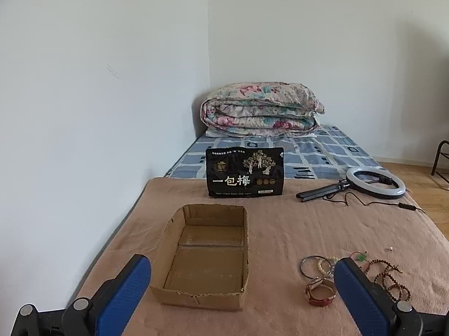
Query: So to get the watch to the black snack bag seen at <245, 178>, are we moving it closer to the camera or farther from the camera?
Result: farther
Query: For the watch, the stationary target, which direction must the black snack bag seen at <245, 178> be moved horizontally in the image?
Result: right
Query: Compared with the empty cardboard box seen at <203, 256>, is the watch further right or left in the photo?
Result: right
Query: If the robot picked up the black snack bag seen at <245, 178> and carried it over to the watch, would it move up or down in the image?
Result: down
